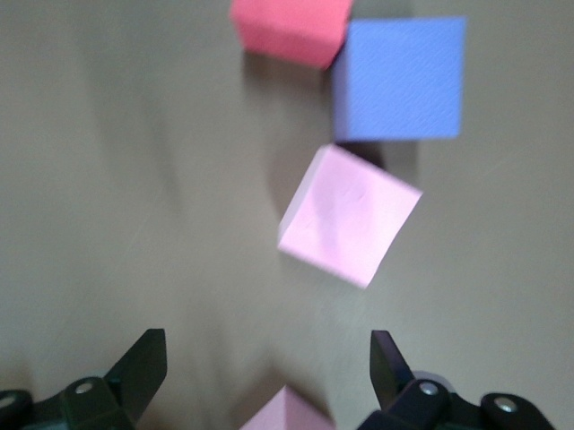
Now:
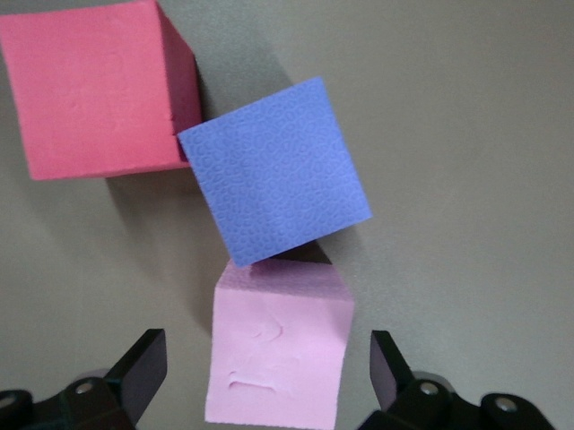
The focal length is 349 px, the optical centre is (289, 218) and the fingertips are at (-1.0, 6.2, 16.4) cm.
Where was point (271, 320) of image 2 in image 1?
[357, 187]
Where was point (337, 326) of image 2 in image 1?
[400, 210]
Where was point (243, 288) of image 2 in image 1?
[347, 156]
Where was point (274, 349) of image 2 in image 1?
[350, 209]
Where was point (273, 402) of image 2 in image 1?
[334, 248]
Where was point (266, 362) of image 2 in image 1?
[341, 216]
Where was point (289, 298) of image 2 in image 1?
[376, 176]
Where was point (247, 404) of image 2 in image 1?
[315, 242]
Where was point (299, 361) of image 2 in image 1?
[364, 224]
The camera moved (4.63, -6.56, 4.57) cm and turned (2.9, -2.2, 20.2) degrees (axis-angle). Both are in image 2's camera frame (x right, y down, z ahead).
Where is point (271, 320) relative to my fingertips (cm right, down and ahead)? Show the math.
Same point in image 1: (357, 187)
Lens distortion: small
With the camera's turn undone = (357, 187) rotated by (-2.9, 2.2, -20.2) degrees = (358, 180)
Parallax in y = 180 − 320 = -140 px
Pixels from centre = 180 − 218 = -38 px
Depth = (focal length × move down − pixels from centre × move ahead) ÷ parallax = (349 × (-6.56) − (-38) × 4.57) ÷ (-140) = (-2289.44 − (-173.66)) ÷ (-140) = -2115.78 ÷ (-140) = 15.1 cm
Right of the camera = (x − centre x) × depth ÷ focal length = (271 − 289) × 15.1 ÷ 349 = -0.8 cm
Down from the camera = (y − centre y) × depth ÷ focal length = (320 − 218) × 15.1 ÷ 349 = 4.4 cm
Offset = (right, down, depth) − fingertips = (-0.8, 4.4, 15.1) − (-1.0, 6.2, 16.4) = (0.2, -1.8, -1.3) cm
Between the fingers? no
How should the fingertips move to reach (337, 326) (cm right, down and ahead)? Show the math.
Same point in image 1: (400, 210)
Lens distortion: small
With the camera's turn undone = (400, 210) rotated by (-2.9, 2.2, -20.2) degrees = (408, 187)
Parallax in y = 187 − 326 = -139 px
Pixels from centre = 187 − 218 = -31 px
Depth = (focal length × move down − pixels from centre × move ahead) ÷ parallax = (349 × (-6.56) − (-31) × 4.57) ÷ (-139) = (-2289.44 − (-141.67)) ÷ (-139) = -2147.77 ÷ (-139) = 15.5 cm
Right of the camera = (x − centre x) × depth ÷ focal length = (337 − 289) × 15.5 ÷ 349 = 2.1 cm
Down from the camera = (y − centre y) × depth ÷ focal length = (326 − 218) × 15.5 ÷ 349 = 4.8 cm
Offset = (right, down, depth) − fingertips = (2.1, 4.8, 15.5) − (-1.0, 6.2, 16.4) = (3.1, -1.4, -0.9) cm
Between the fingers? maybe
